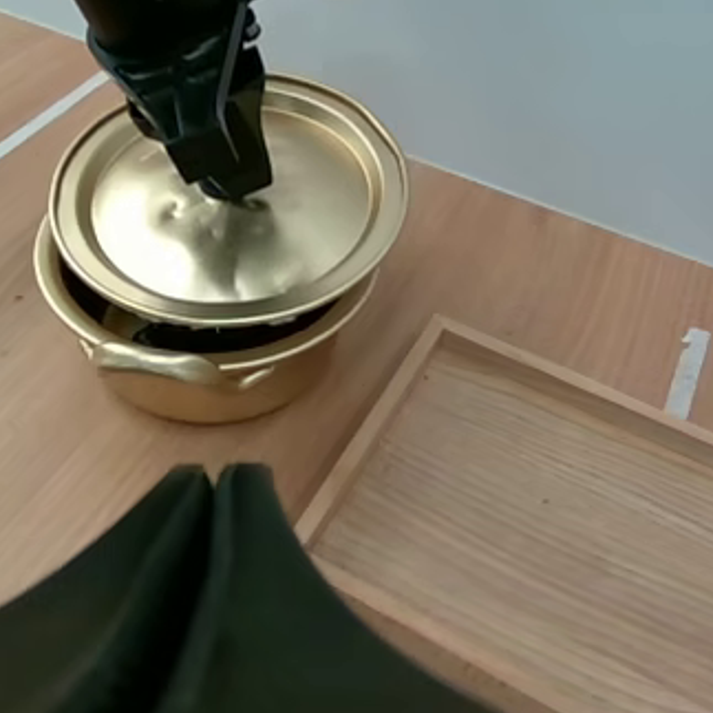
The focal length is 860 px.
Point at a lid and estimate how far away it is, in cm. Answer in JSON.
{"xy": [173, 254], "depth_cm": 38.0}
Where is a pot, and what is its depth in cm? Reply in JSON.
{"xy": [217, 382], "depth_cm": 35.9}
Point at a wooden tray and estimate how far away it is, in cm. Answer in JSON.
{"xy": [581, 557], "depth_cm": 37.0}
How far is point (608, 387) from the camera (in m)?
0.42
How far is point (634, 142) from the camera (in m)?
0.50
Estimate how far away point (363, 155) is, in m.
0.42
